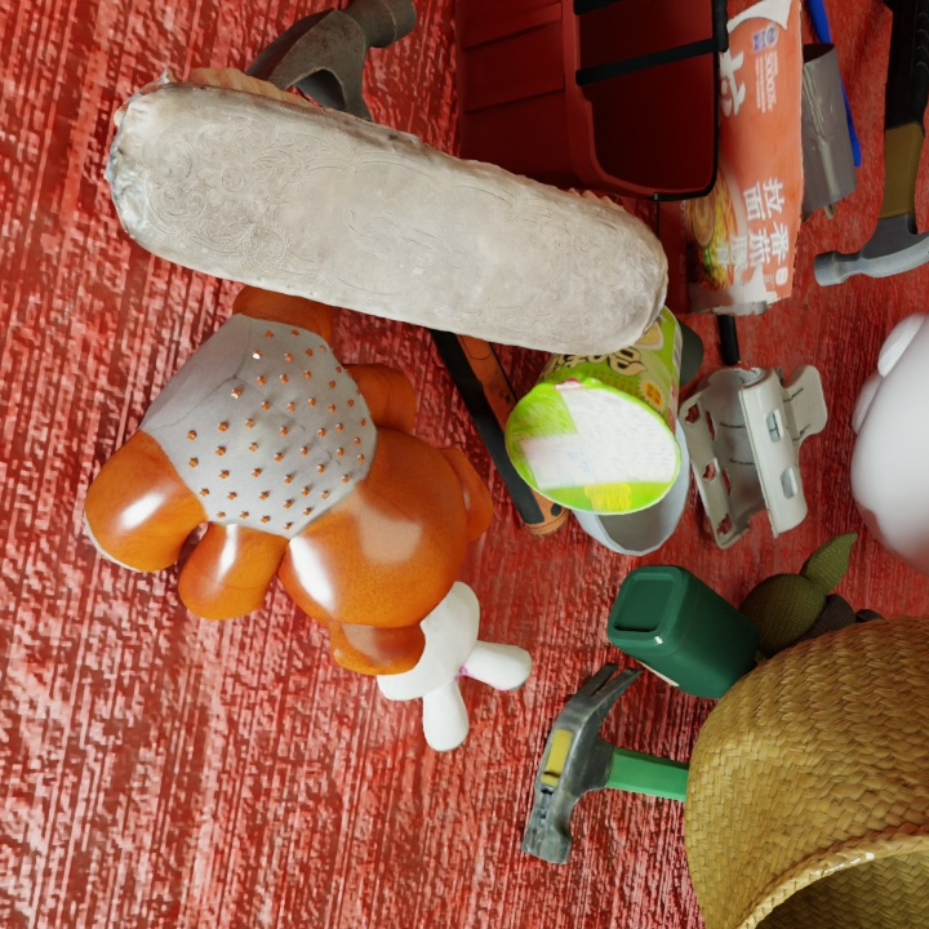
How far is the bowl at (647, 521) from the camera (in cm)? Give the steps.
Edge pixels: (580, 526), (687, 443)
True size across the line of sight ≈ 8.8 cm
Apparent size = √((687 - 580)² + (526 - 443)²) = 135 px
Focal length ≈ 1180 px
Depth = focal length · true size / apparent size = 1180 · 8.8 / 135 = 76.9 cm
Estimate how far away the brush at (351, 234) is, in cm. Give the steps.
Edge pixels: (109, 149), (667, 288)
True size across the line of sight ≈ 26.8 cm
Apparent size = √((667 - 109)² + (288 - 149)²) = 575 px
Depth = focal length · true size / apparent size = 1180 · 26.8 / 575 = 55.0 cm
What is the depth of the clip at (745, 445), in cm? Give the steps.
Edge pixels: (725, 368), (725, 549)
True size across the line of sight ≈ 13.6 cm
Apparent size = 549 - 368 = 181 px
Depth = focal length · true size / apparent size = 1180 · 13.6 / 181 = 88.7 cm
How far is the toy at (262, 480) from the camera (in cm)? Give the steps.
Edge pixels: (160, 394), (453, 586)
True size across the line of sight ≈ 16.7 cm
Apparent size = √((453 - 160)² + (586 - 394)²) = 350 px
Depth = focal length · true size / apparent size = 1180 · 16.7 / 350 = 56.3 cm
